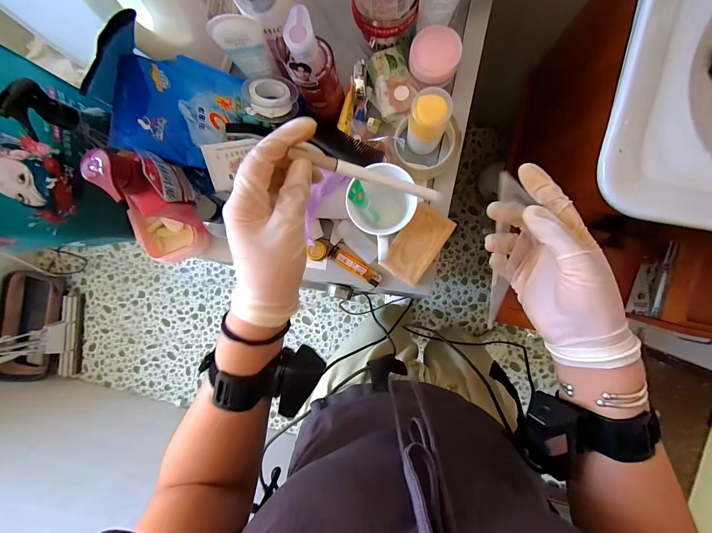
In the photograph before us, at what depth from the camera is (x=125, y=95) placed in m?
0.336

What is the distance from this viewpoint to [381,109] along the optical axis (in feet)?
1.386

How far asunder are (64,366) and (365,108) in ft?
5.512

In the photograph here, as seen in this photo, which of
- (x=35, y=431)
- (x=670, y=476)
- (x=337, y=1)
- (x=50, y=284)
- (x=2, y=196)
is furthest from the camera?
(x=50, y=284)

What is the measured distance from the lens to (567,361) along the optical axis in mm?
249

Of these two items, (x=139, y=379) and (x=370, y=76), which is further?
(x=139, y=379)

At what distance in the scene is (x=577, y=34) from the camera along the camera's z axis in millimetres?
642

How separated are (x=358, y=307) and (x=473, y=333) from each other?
1.561 ft

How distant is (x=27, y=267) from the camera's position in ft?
3.903

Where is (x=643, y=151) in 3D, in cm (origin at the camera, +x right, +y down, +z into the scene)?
(35.9, -14.4, 37.7)

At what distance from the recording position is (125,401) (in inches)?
52.18

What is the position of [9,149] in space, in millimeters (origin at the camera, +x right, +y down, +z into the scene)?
(-373, -127, 325)

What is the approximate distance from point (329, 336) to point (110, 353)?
0.983m

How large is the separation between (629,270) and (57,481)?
6.074 ft

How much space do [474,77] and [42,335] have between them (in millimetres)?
1811

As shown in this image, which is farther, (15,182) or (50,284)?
(50,284)

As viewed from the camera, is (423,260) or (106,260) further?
(106,260)

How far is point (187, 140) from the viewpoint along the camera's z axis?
36.4 cm

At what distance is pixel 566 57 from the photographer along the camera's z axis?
677mm

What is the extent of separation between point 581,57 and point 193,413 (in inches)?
36.83

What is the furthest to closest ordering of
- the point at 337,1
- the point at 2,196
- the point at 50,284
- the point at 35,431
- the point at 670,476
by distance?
the point at 50,284 → the point at 35,431 → the point at 337,1 → the point at 2,196 → the point at 670,476

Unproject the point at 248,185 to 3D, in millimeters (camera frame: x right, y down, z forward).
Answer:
(-72, -55, 202)

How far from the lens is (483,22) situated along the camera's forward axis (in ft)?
1.398
